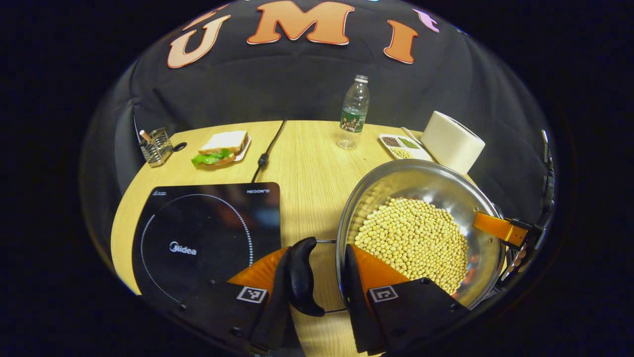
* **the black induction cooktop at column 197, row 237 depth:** 0.153 m
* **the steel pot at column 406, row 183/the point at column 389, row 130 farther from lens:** The point at column 389, row 130
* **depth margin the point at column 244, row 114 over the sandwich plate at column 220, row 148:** 0.232 m
